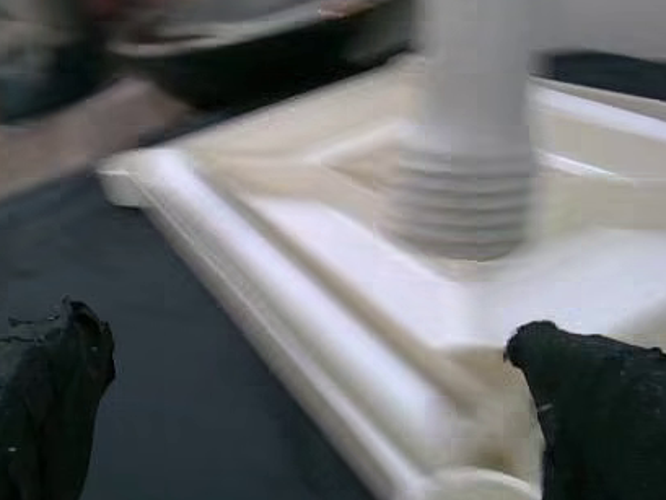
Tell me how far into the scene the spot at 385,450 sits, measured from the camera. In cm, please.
The spot at 385,450 is at a depth of 27.5 cm.

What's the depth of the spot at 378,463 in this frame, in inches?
The depth of the spot at 378,463 is 10.9 in.

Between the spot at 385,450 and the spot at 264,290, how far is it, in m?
From the spot at 264,290 to the spot at 385,450 it is 0.137 m.

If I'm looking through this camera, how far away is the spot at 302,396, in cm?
The estimated depth of the spot at 302,396 from the camera is 33.5 cm.

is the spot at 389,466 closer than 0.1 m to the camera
No.

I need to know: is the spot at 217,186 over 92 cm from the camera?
No.

